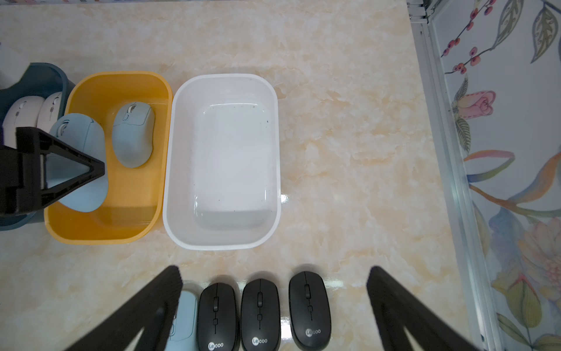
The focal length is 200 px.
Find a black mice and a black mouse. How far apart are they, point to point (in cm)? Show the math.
Black mice: pixel (260, 318), depth: about 27.3 cm
Black mouse: pixel (217, 319), depth: about 27.4 cm
Difference across the image: about 6.0 cm
Depth difference = 27.4 - 27.3 = 0.1 cm
Total distance = sqrt(difference across the image^2 + depth difference^2) = sqrt(6.0^2 + 0.1^2) = 6.0 cm
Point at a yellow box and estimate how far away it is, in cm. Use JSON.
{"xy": [127, 215], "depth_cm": 33.0}
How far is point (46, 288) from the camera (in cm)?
30.9
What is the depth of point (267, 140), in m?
0.355
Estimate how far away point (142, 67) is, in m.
0.391
